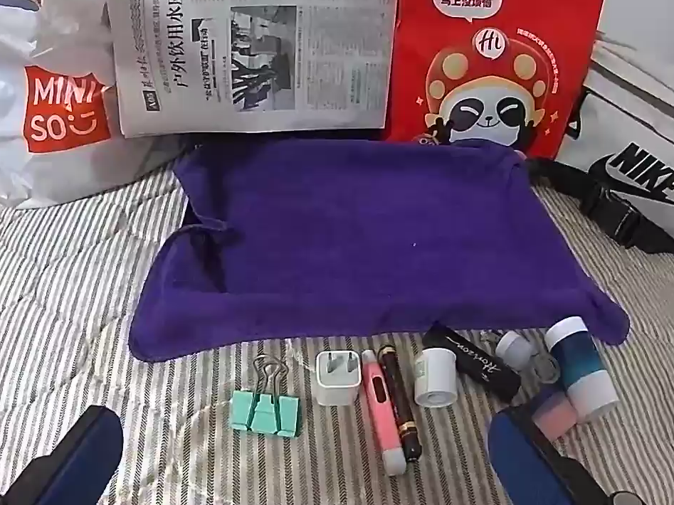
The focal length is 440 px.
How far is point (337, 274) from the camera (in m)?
0.350
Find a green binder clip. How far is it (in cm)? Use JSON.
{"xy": [272, 415], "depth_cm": 26.2}
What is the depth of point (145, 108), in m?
0.313
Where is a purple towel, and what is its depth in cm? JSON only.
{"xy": [299, 235], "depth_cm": 38.0}
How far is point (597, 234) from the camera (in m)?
0.412
